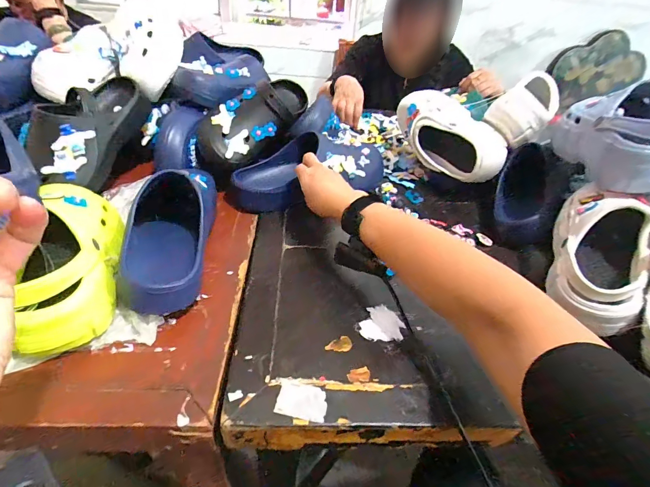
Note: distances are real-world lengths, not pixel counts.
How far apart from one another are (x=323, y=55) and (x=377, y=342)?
1.630m

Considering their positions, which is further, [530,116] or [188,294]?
[530,116]

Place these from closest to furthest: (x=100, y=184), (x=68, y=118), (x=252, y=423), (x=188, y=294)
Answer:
(x=252, y=423)
(x=188, y=294)
(x=68, y=118)
(x=100, y=184)

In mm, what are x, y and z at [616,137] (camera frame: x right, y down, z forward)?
(389, -141, 456)

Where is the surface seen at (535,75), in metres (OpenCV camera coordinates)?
(0.400, -0.321, 0.651)

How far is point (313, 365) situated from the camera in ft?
1.236

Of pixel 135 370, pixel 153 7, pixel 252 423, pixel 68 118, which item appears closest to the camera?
pixel 252 423

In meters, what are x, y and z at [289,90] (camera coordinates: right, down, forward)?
(-0.075, -0.318, 0.711)

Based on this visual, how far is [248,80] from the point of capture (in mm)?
694

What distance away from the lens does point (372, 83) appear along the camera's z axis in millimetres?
1230

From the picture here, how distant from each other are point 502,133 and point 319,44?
1.375 meters

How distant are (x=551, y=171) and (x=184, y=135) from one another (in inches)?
26.00

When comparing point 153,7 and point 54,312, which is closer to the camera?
point 54,312

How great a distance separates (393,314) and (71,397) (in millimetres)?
355

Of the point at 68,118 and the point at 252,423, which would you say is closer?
the point at 252,423

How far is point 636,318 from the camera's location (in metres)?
0.377

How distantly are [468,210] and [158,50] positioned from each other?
0.647m

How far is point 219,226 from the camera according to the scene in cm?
57.4

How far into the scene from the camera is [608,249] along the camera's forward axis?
430 mm

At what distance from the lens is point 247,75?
688mm

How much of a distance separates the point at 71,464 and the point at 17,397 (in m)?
0.657

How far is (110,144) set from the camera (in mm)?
573

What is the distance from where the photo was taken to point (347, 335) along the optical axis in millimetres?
407
